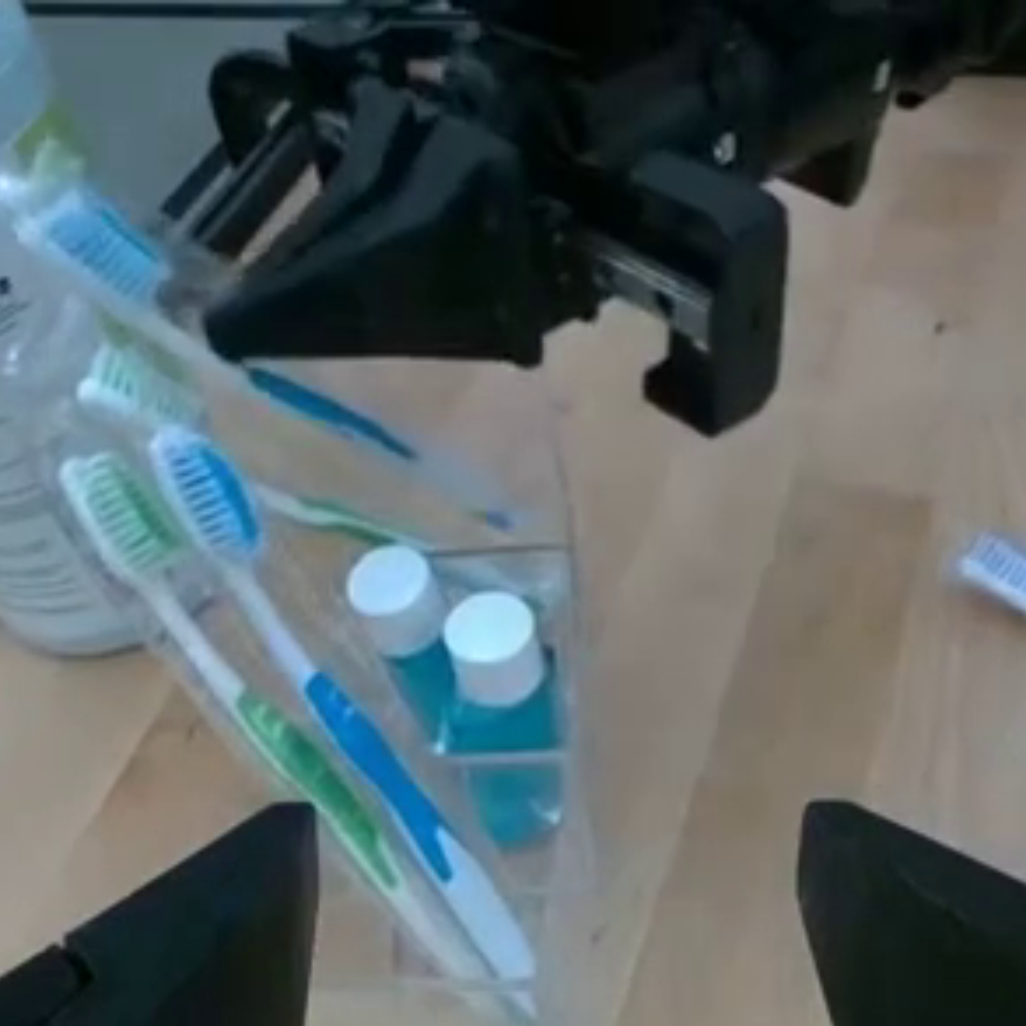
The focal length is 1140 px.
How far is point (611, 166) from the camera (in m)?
0.266
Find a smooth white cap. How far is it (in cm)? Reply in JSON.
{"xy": [393, 597], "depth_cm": 28.4}
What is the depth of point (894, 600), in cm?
37.5
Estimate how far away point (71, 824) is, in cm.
38.4
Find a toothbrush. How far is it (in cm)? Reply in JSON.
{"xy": [131, 530], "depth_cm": 24.6}
